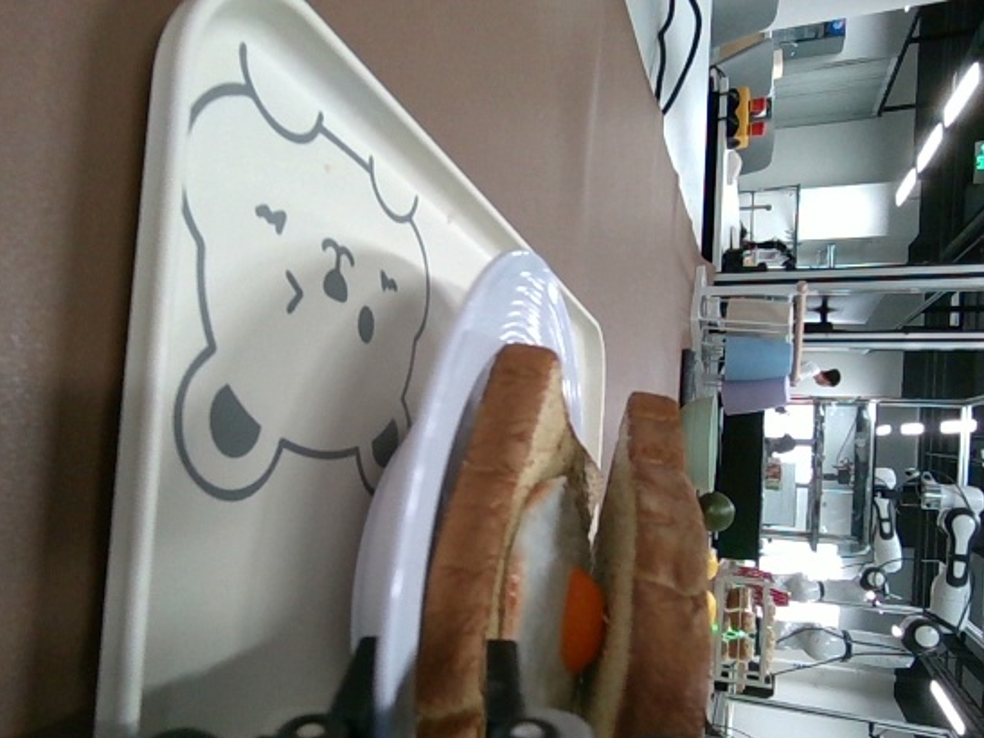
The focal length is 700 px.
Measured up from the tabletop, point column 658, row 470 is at 86mm.
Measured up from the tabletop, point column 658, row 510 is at 88mm.
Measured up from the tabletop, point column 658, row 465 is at 85mm.
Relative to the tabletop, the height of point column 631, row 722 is 88mm.
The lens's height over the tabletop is 112mm.
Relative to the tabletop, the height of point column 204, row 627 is 0mm.
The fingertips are 44mm off the tabletop.
